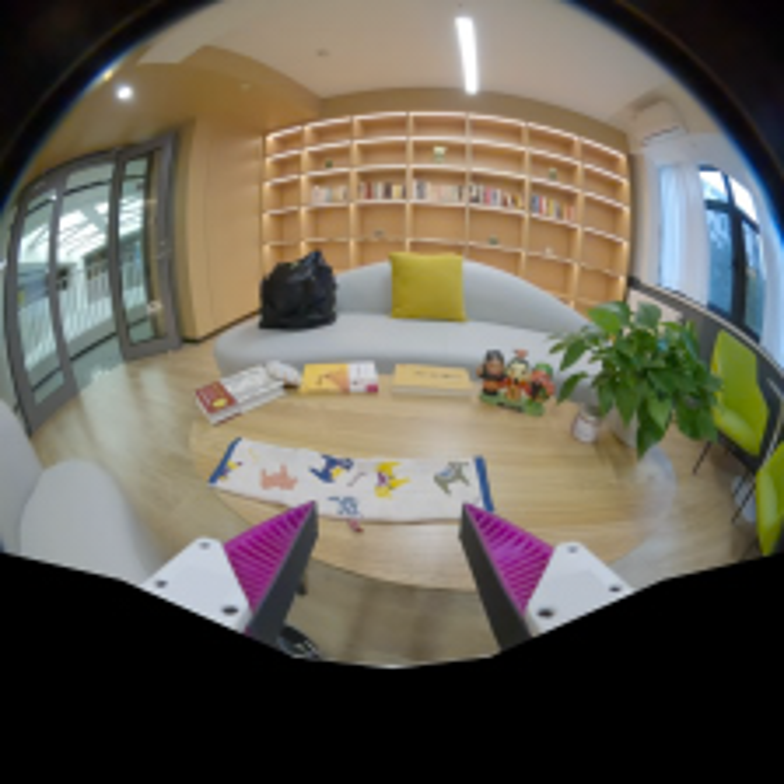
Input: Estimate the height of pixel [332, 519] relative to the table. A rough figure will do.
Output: Its height is 0 centimeters.
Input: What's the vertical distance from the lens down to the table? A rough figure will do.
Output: The camera is at 38 centimeters.
